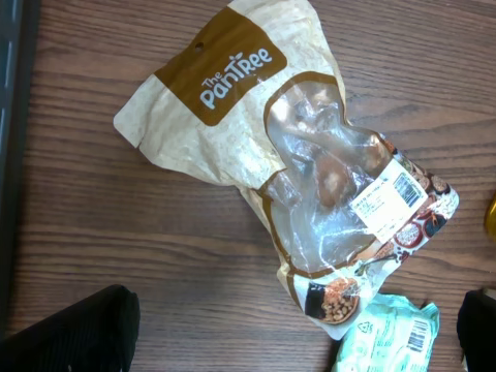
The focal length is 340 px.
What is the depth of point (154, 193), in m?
0.243
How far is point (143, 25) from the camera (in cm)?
23.3
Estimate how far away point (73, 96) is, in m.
0.228
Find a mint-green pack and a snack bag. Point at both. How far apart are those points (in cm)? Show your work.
Mint-green pack: at (390, 337), depth: about 25.9 cm
Snack bag: at (234, 119), depth: about 20.0 cm
Offset in the image plane: about 19.1 cm
Depth offset = 25.9 - 20.0 = 5.9 cm
Straight-line distance = sqrt(offset in the image plane^2 + depth offset^2) = sqrt(19.1^2 + 5.9^2) = 20.0 cm
